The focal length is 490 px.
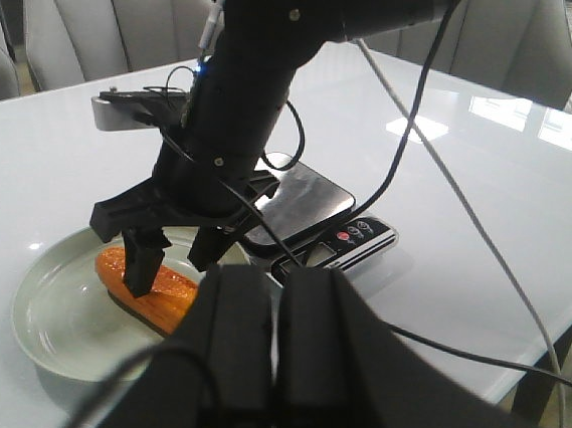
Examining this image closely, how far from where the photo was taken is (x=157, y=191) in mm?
330

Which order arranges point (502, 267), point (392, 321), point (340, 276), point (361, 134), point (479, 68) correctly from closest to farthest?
1. point (340, 276)
2. point (392, 321)
3. point (502, 267)
4. point (361, 134)
5. point (479, 68)

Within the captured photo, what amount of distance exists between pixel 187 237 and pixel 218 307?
1.335 feet

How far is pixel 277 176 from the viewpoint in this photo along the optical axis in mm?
552

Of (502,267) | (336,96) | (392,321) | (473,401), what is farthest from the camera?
(336,96)

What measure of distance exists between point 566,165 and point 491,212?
0.599 ft

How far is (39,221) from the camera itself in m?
0.531

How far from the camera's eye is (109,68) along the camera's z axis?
1134mm

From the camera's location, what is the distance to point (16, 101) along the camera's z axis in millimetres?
775

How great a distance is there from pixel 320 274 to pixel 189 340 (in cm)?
3.4

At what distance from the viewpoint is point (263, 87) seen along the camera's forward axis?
289mm

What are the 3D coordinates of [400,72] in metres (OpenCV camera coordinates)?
(0.220, -0.271, 0.940)

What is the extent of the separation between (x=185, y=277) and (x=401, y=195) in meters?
0.299

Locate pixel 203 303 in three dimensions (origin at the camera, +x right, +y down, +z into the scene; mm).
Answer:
(-16, 17, 96)

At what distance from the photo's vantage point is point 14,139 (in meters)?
0.681

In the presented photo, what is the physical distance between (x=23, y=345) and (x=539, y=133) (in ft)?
2.373

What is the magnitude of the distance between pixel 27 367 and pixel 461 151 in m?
0.578

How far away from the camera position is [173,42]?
1180 millimetres

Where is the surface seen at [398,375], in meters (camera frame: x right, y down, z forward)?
(0.016, 0.023, 0.072)

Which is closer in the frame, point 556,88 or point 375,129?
point 375,129

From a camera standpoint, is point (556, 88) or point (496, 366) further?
point (556, 88)

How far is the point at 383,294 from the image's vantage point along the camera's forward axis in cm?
46.3
